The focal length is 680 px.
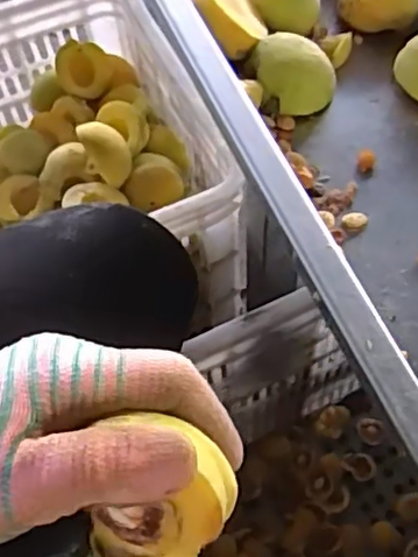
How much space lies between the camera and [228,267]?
72.6cm

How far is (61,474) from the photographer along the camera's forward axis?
202mm

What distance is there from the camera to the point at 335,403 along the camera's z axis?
0.78 m

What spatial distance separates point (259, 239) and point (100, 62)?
0.33 metres

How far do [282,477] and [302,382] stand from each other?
132 mm

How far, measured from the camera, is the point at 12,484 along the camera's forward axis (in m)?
0.20

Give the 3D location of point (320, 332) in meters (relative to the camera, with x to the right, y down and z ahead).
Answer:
(0.101, 0.051, 0.602)

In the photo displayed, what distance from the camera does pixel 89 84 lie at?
31.67 inches

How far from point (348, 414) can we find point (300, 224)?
1.509 feet

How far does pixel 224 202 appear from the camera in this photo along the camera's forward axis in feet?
2.06

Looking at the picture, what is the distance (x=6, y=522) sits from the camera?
204mm

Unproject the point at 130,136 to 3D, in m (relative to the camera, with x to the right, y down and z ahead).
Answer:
(-0.080, -0.144, 0.735)

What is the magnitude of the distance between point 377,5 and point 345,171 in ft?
0.50

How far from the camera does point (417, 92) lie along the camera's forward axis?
0.49 m

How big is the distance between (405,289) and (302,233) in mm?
85

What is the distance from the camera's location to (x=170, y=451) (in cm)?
20.5

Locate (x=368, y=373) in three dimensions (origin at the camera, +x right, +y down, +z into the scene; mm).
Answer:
(79, 48, 326)
